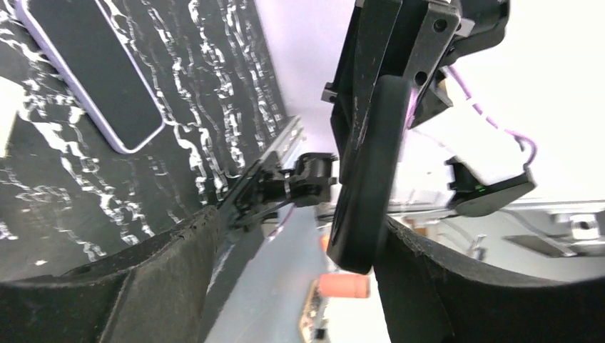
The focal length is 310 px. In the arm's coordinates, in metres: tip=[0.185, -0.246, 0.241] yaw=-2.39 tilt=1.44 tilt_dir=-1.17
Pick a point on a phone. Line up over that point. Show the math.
Phone: pixel (70, 28)
Where the gripper would land: (12, 232)
Error right in the picture ≈ -0.008 m (measured in the arm's xy plane; from this camera angle, the point appears right of the landing spot)
Error up in the picture ≈ 0.177 m
Picture right, in the arm's axes = (cos(yaw), sin(yaw)) = (cos(-2.39), sin(-2.39)) = (-0.731, -0.683)
Picture up, in the arm's axes = (-sin(yaw), cos(yaw)) = (0.683, -0.731)
Move = error right × picture right + error up × picture up = -0.008 × (-0.731, -0.683) + 0.177 × (0.683, -0.731) = (0.127, -0.124) m
Target = tip + move = (0.185, -0.246) + (0.127, -0.124) = (0.312, -0.370) m
Length of the move = √(0.127² + (-0.124)²) = 0.177 m
Lined up before moving (within 0.02 m)? 0.177 ≥ 0.02, so no
